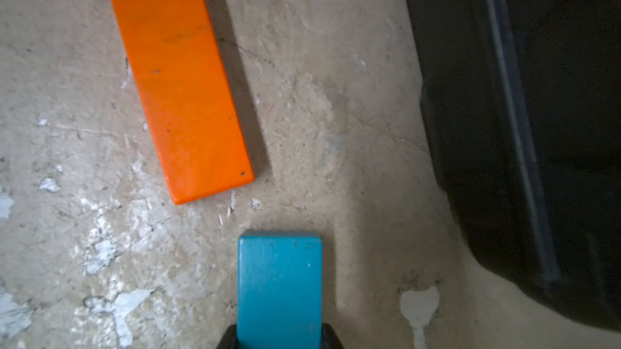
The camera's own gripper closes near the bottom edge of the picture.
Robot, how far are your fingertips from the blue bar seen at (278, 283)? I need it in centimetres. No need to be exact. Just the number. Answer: 3
